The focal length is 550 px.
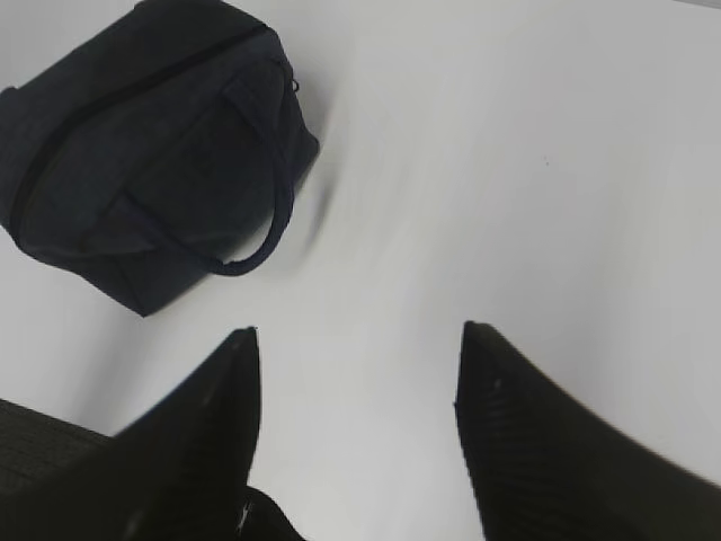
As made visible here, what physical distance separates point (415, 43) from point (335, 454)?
1.389 ft

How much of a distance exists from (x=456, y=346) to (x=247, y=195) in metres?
0.221

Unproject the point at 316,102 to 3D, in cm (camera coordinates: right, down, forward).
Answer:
(-4.9, -15.6, 58.2)

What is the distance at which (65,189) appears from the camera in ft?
1.174

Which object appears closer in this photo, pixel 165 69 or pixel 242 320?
pixel 165 69

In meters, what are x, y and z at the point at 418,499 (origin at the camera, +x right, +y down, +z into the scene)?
(0.044, 0.199, 0.442)

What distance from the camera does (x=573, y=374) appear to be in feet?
1.535

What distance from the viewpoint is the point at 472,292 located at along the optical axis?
0.498 m

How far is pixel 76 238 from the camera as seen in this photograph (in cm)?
37.1

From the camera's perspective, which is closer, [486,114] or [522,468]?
[522,468]

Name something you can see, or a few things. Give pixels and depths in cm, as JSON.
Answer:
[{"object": "lunch bag", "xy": [147, 147], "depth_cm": 36.5}]

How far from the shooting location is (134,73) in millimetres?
375

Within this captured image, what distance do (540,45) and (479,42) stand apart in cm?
6.3

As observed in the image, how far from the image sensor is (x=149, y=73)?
376mm

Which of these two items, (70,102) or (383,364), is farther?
(383,364)

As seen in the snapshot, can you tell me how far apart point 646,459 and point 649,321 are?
0.459 meters

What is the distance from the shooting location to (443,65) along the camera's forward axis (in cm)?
58.5

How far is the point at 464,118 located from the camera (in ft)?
1.842
